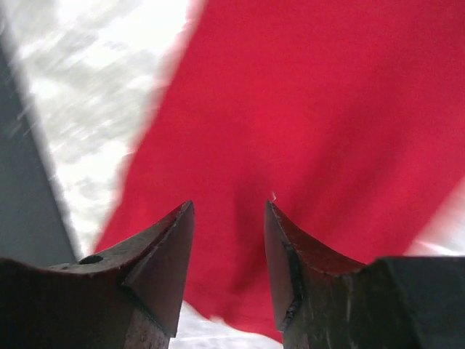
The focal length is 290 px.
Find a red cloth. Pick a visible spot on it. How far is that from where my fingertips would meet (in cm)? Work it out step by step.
Where the fingertips would meet: at (228, 208), depth ≈ 14.9 cm
Red cloth: at (325, 105), depth ≈ 19.3 cm
Ahead = object depth − fingertip depth = 19.3 − 14.9 = 4.4 cm
Right of the fingertips ≈ 6.4 cm
Down from the fingertips ≈ -6.4 cm
Distance = √(ahead² + right² + down²) = √(4.4² + 6.4² + (-6.4)²) = 10.1 cm
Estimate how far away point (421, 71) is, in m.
0.180
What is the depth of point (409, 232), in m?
0.225
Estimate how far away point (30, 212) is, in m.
0.240
